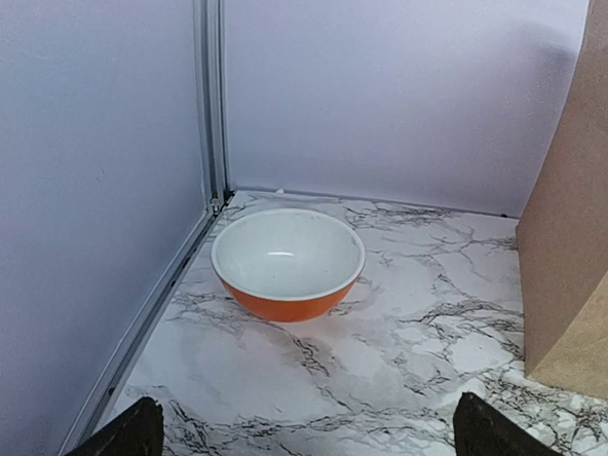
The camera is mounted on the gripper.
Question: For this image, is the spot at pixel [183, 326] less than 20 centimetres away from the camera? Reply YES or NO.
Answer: NO

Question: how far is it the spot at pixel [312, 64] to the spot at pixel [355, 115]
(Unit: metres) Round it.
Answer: Roughly 0.09 metres.

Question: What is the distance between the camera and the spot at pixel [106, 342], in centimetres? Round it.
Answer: It's roughly 26 centimetres from the lens.

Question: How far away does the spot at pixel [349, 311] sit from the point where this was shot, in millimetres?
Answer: 285 millimetres from the camera.

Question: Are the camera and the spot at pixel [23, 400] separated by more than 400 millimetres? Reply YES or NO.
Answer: NO

